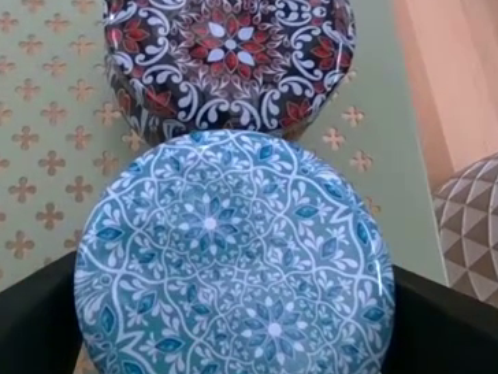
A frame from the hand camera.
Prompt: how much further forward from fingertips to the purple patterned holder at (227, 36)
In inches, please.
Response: Approx. 0.6 in.

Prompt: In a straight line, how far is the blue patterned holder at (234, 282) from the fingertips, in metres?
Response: Approx. 0.027 m.

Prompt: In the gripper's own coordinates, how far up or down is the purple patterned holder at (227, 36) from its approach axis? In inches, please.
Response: Up: 2.2 in.

